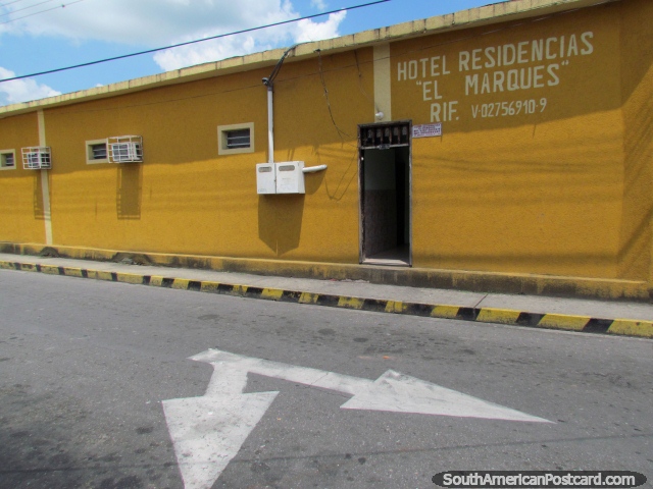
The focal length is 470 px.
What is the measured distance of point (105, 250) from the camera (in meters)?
12.2

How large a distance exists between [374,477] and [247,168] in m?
7.82

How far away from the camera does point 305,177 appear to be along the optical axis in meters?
9.17

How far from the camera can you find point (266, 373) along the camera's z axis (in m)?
4.65

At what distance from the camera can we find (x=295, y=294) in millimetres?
8078

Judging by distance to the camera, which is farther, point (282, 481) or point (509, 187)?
point (509, 187)

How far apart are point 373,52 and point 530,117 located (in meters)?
2.90

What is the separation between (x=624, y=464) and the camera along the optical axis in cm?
299

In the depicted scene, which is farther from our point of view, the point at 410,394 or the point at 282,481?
the point at 410,394

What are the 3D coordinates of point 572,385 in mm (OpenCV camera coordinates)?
(2225, 1276, 4258)

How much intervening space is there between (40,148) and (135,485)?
12.8 m

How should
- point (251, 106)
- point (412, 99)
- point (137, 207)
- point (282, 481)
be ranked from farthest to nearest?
point (137, 207) → point (251, 106) → point (412, 99) → point (282, 481)

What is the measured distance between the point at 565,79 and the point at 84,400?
7.35 m

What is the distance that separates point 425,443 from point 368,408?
67cm

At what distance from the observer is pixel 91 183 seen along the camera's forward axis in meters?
12.3

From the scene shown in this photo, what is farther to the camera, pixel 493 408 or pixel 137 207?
pixel 137 207

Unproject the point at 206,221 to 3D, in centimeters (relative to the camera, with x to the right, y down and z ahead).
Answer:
(-266, -51, 1047)

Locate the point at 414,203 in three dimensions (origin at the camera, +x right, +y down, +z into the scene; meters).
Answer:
(1.53, -0.72, 8.18)

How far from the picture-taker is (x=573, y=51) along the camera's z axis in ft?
22.5

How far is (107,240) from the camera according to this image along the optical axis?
12.2 m

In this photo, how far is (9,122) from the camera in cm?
1396

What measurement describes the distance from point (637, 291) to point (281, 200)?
6195mm

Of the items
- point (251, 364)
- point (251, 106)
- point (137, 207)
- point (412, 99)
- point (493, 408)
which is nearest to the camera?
point (493, 408)
